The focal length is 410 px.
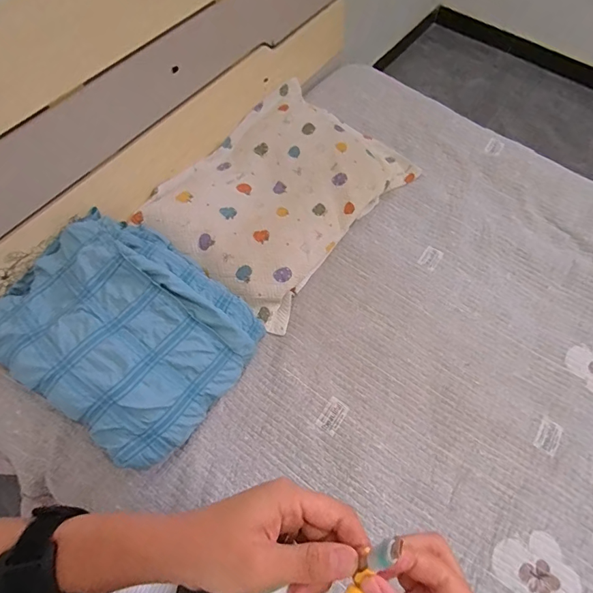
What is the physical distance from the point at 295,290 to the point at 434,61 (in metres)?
1.991

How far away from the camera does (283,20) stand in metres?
1.189

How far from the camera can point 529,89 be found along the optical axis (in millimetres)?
2195

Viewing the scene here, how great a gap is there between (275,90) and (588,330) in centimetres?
112.5

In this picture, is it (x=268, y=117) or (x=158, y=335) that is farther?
(x=268, y=117)

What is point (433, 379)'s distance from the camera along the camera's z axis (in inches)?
38.12

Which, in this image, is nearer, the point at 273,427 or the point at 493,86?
the point at 273,427

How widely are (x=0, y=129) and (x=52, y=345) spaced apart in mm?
399

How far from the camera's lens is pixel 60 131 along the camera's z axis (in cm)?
81.9

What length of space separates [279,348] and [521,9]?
7.788 ft

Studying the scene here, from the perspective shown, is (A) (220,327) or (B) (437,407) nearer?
(A) (220,327)

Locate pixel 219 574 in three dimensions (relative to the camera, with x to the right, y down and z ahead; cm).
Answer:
(-4.0, 14.6, 21.4)

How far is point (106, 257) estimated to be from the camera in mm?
835

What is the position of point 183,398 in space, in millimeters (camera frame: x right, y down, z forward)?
(-215, 194, 774)

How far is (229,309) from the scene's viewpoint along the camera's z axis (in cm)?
85.7

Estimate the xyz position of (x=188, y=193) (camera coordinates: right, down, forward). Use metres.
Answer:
(-0.285, -0.270, 1.070)

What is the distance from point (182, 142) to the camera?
107.2cm

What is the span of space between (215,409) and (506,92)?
7.549 ft

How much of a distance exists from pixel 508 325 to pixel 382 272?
0.346 meters

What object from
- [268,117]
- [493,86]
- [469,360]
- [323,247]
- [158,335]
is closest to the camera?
[158,335]

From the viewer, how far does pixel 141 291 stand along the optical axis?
32.05 inches

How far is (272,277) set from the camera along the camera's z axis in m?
1.007

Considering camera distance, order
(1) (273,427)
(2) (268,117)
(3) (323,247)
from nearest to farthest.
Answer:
(1) (273,427)
(3) (323,247)
(2) (268,117)
